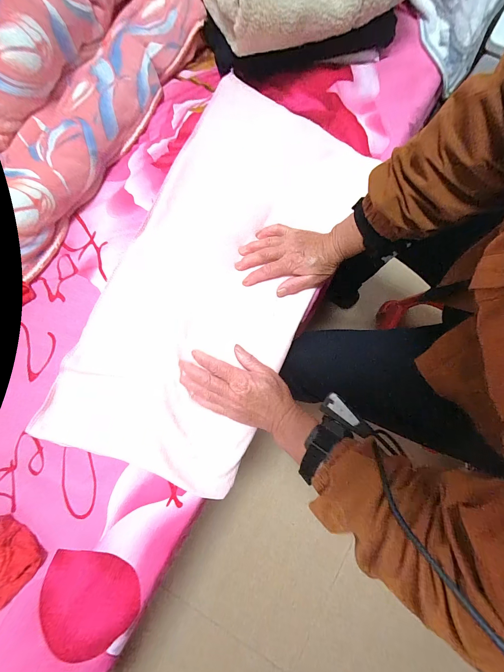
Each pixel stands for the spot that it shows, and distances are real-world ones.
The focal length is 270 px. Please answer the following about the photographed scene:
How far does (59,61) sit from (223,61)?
0.927 ft

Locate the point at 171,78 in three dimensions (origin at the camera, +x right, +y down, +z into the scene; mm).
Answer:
(-157, -501, 532)

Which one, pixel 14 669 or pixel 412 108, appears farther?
pixel 412 108

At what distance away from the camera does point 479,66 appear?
0.637m

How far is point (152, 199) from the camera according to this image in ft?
1.543

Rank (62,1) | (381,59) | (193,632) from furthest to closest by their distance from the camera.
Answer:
1. (193,632)
2. (381,59)
3. (62,1)

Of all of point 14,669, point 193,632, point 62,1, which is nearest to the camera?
point 14,669

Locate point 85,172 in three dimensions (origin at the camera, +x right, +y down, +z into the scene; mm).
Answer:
(-268, -265, 442)

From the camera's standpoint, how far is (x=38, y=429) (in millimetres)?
378

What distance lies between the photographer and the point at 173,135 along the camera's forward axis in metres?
0.504

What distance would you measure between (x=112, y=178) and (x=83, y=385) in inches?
14.55

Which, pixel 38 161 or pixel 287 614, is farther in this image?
pixel 287 614

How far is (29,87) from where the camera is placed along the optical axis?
1.483 ft

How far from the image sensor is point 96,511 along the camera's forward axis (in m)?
0.382

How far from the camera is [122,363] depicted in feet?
1.368

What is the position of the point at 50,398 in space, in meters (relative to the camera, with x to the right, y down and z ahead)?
(-0.287, 0.089, 0.389)

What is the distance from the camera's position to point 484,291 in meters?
0.234

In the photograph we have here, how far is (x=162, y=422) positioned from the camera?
1.341ft

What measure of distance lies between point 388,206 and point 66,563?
61.8 cm

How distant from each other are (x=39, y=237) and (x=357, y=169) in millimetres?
567

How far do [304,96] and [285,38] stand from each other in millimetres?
86

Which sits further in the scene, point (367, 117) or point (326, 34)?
point (367, 117)

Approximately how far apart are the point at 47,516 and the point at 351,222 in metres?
0.599
